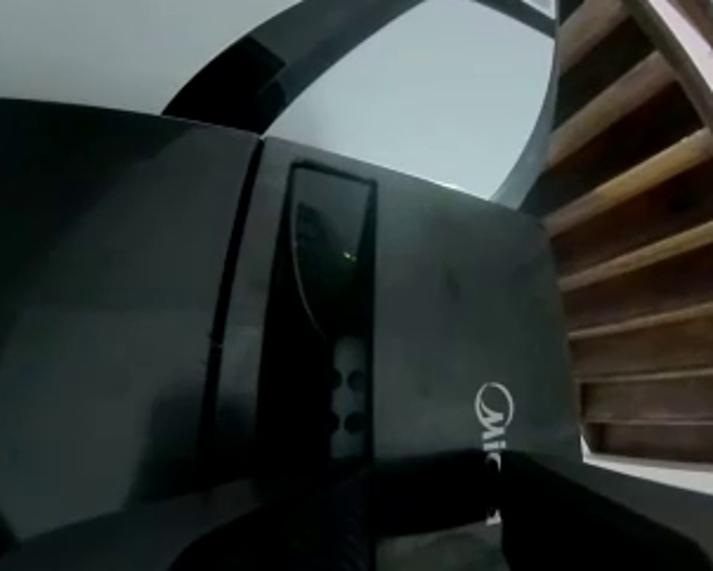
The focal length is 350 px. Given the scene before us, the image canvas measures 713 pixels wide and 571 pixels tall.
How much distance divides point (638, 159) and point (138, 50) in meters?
1.35

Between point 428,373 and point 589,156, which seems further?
point 589,156

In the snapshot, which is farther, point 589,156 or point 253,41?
point 589,156

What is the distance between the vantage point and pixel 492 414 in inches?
3.98

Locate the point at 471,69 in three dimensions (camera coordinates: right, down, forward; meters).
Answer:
(0.119, -0.243, 0.348)

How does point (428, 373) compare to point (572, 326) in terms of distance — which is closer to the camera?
point (428, 373)

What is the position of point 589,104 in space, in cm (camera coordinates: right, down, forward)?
(79.5, -65.1, 101.0)

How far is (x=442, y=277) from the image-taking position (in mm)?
114

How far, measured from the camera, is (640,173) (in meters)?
0.97

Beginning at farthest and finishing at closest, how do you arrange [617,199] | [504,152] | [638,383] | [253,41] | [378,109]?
[638,383]
[617,199]
[504,152]
[378,109]
[253,41]

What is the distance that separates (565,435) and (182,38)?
376mm

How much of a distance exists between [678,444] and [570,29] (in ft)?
6.28

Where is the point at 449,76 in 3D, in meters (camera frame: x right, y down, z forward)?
(0.093, -0.227, 0.344)

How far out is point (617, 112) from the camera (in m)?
0.99

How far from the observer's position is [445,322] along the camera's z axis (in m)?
0.11

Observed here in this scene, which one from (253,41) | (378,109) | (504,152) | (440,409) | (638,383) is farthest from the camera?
(638,383)

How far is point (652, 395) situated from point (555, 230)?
37.72 inches

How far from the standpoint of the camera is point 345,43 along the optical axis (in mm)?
303

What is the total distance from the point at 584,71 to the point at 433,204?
1427mm

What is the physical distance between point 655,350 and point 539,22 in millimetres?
1509

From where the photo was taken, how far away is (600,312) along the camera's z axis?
1382 mm

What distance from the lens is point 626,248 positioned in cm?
112.8

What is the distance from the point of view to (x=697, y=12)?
2.704ft
